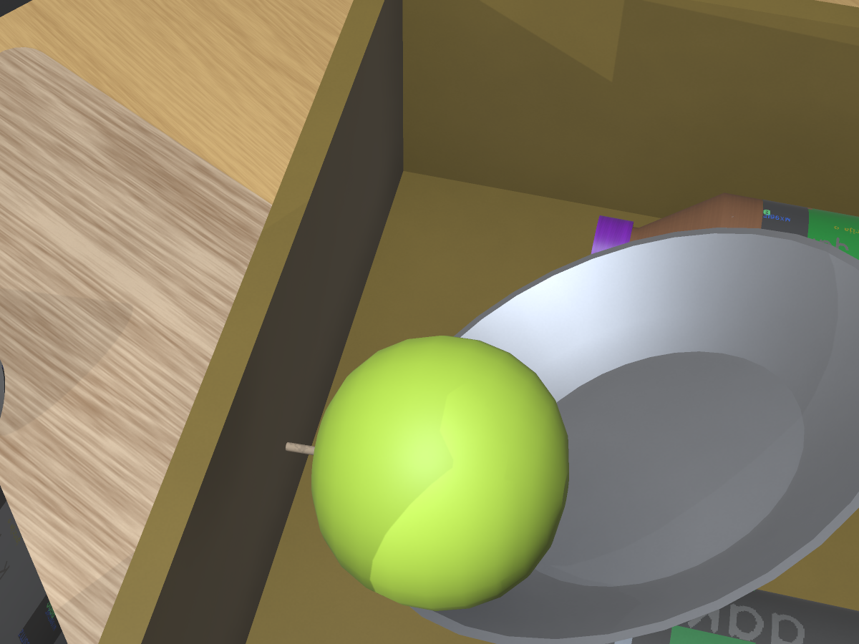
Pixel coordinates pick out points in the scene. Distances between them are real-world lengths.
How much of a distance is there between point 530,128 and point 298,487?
17.3cm

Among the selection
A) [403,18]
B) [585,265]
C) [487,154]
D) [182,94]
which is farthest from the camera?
[182,94]

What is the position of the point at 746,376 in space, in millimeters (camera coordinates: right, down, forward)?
(98, 17, 467)

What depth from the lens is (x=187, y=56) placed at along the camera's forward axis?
686 mm

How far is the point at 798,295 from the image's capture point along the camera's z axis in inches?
18.38

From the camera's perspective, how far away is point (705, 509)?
431mm

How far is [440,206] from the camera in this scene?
0.629m

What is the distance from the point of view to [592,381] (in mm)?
497

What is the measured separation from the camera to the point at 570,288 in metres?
0.512

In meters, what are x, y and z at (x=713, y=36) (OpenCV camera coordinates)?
(0.103, -0.103, 0.544)

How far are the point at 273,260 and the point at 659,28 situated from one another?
0.180 m

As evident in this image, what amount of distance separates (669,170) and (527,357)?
0.137m

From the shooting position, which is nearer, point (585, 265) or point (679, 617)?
point (679, 617)

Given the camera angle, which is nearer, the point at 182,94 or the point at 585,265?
the point at 585,265

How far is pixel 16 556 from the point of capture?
35.8 centimetres

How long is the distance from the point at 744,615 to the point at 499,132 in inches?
9.63

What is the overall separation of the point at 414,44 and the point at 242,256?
11.2cm

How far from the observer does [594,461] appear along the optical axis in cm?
46.7

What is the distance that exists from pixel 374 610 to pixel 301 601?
25 millimetres

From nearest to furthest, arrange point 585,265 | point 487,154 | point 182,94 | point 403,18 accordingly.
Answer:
1. point 585,265
2. point 403,18
3. point 487,154
4. point 182,94

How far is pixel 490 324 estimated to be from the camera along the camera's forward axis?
1.680 feet

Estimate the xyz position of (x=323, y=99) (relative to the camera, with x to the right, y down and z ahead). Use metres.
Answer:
(-0.035, -0.074, 0.502)

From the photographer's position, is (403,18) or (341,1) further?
(341,1)
